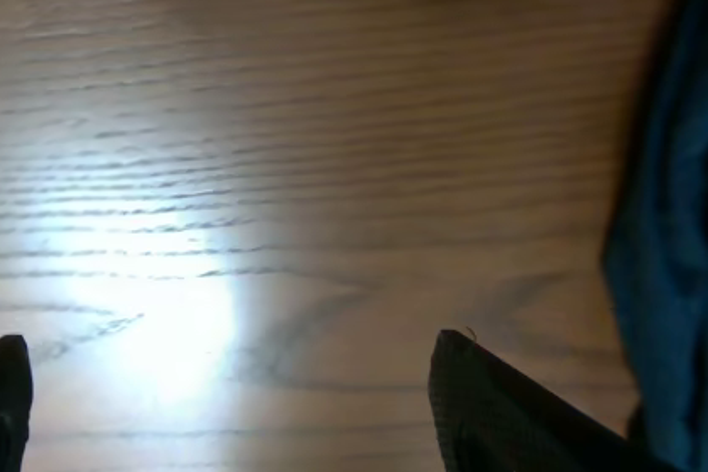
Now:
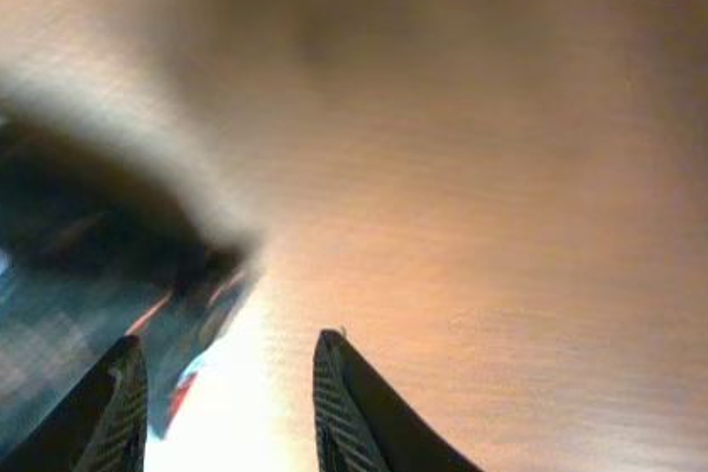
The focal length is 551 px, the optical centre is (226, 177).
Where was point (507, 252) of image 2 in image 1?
[169, 33]
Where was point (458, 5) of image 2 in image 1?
out of view
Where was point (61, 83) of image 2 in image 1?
out of view
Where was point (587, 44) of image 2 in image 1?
out of view
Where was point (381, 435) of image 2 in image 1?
on the gripper
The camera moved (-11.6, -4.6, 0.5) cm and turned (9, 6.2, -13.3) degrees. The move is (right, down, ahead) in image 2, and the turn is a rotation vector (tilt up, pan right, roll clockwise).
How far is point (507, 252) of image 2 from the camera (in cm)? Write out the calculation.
In image 1: (169, 33)
Lens distortion: small
Without the rotation = (169, 33) rotated by (-9, -6.2, 13.3) degrees = (135, 105)
Disparity in x = 135 - 507 = -372 px
Pixels from centre = 135 - 226 = -91 px
Depth = (focal length * move right - pixels from centre * move ahead) / disparity = (551 * (-11.6) - (-91) * 0.5) / (-372) = (-6391.6 - (-45.5)) / (-372) = -6346.1 / (-372) = 17.1 cm
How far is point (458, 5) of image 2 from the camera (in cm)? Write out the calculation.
In image 1: out of view, so can't triangulate
Depth ≈ 15.0 cm
